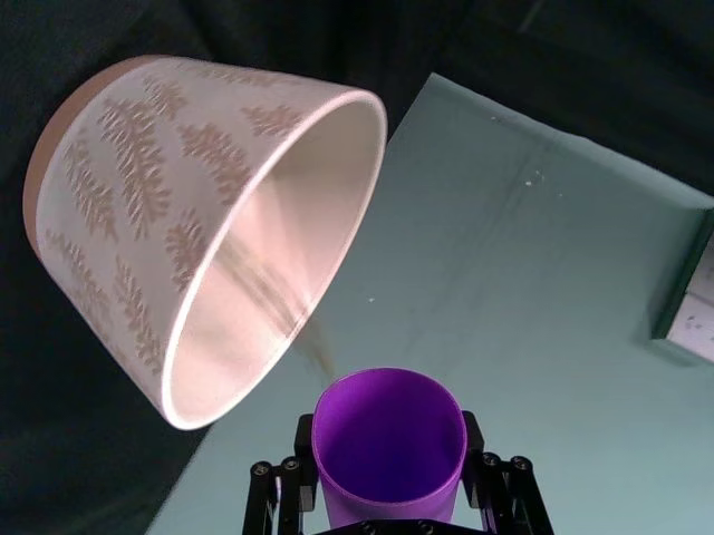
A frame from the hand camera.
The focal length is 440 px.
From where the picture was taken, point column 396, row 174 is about 31.3in away.
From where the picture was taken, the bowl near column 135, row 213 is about 4.6in away.
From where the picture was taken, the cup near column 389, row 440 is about 6.6in away.
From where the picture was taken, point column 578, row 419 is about 27.3in away.
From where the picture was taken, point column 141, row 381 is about 5.2in away.
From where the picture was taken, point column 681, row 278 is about 28.5in away.
